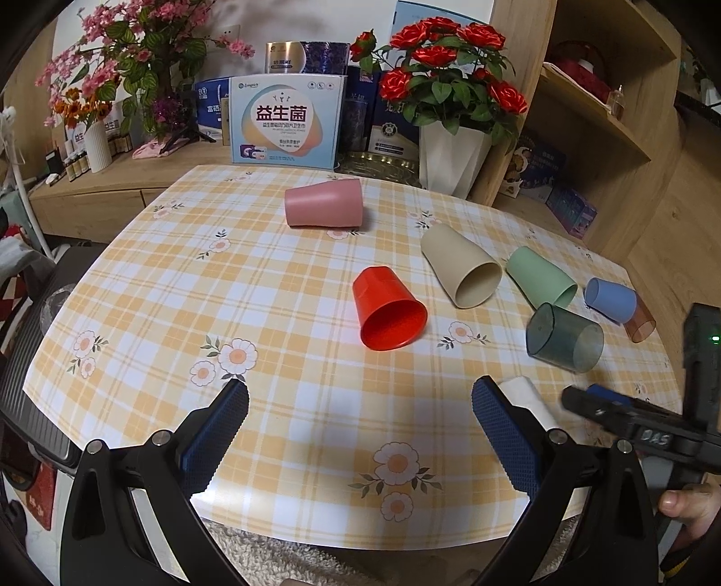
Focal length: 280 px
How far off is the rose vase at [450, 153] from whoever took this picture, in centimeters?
48.5 centimeters
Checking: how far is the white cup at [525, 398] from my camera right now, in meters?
0.206 meters
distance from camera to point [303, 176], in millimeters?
513 millimeters
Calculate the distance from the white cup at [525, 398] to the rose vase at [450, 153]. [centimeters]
47.8 centimeters
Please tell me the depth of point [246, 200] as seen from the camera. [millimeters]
428 millimeters
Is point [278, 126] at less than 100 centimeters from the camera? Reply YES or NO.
YES
